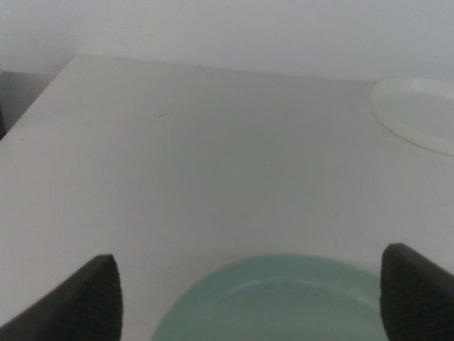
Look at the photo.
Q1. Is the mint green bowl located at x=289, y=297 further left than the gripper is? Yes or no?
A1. No

